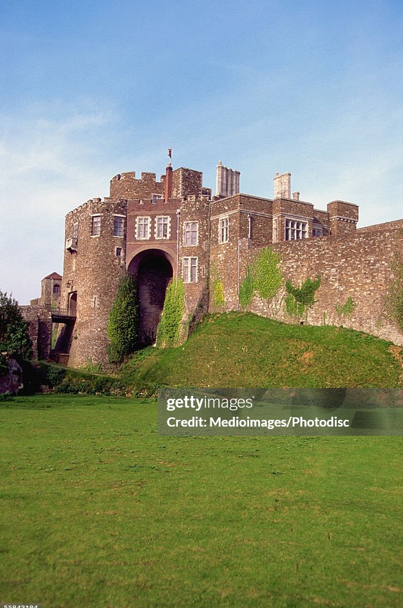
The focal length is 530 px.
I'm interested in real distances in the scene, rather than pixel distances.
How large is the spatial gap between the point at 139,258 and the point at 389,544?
124ft

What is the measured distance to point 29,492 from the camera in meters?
9.89

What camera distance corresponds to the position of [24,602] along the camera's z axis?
5.81 meters

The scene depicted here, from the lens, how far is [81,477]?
11.3 metres

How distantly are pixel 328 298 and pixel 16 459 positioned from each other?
78.9 ft

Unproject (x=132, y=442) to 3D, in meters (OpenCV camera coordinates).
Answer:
(-2.07, 4.12, 15.80)

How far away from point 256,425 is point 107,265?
1019 inches

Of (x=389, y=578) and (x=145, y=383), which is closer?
(x=389, y=578)

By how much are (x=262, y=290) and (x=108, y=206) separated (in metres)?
15.2

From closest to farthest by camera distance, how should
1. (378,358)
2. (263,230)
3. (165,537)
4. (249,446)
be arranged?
(165,537) → (249,446) → (378,358) → (263,230)

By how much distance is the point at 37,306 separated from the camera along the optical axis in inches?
1715

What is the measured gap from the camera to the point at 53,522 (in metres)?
8.27

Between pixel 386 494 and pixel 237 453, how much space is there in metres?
4.78

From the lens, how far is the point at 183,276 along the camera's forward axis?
41516 millimetres

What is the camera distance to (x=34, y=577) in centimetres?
639

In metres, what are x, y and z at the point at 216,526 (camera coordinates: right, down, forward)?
(0.23, 3.50, 8.34)

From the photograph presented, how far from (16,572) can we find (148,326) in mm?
37388

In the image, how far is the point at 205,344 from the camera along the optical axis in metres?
35.4

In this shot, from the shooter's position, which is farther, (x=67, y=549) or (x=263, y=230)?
(x=263, y=230)

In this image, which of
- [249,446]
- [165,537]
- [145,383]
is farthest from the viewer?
[145,383]

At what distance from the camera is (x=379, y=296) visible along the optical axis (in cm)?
3017

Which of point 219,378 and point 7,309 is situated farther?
point 7,309

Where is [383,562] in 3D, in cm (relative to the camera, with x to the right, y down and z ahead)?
(241, 344, 703)
